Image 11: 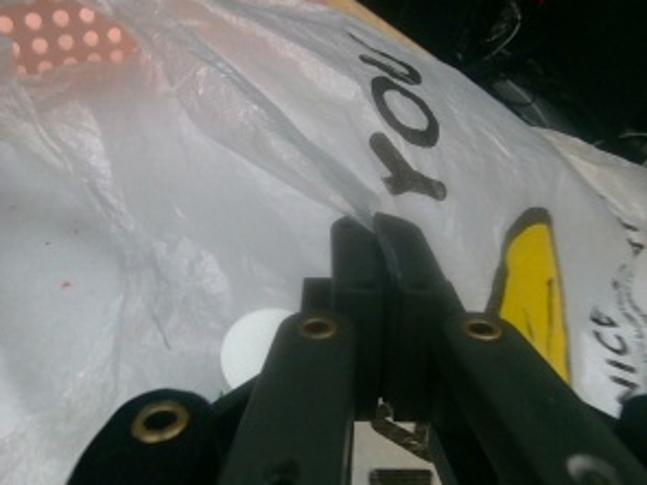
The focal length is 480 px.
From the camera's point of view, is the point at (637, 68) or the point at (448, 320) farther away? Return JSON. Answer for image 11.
{"value": "point at (637, 68)"}
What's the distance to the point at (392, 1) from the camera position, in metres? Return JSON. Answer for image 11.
{"value_m": 1.569}
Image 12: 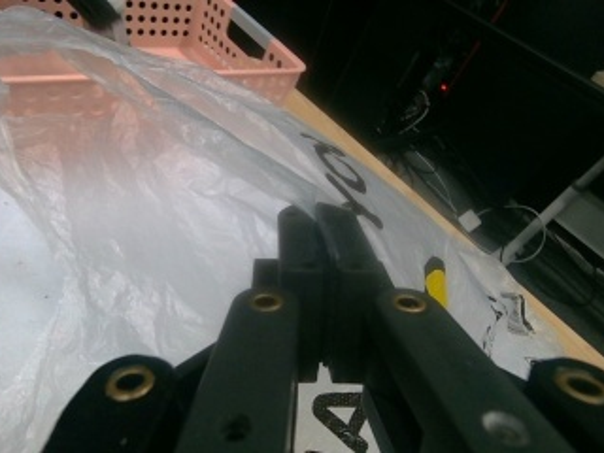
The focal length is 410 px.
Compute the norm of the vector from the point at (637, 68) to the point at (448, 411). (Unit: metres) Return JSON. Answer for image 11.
{"value_m": 1.742}
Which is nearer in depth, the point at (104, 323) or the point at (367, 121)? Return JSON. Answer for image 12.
{"value": "point at (104, 323)"}
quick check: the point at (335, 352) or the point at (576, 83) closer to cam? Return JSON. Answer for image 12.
{"value": "point at (335, 352)"}
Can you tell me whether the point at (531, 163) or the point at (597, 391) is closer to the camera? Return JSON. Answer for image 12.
{"value": "point at (597, 391)"}
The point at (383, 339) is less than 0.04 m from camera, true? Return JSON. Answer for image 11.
{"value": false}
